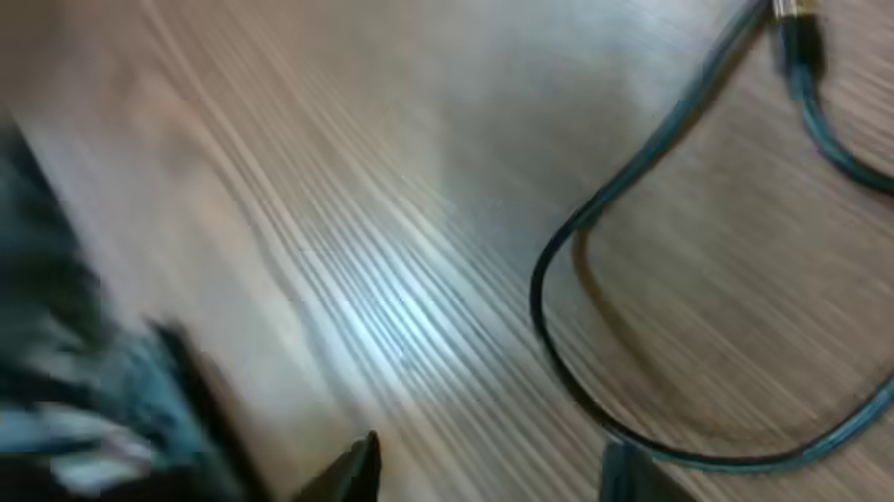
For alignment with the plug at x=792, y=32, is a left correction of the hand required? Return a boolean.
false
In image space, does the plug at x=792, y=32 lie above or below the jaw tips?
above
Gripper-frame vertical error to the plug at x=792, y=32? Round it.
3 in up
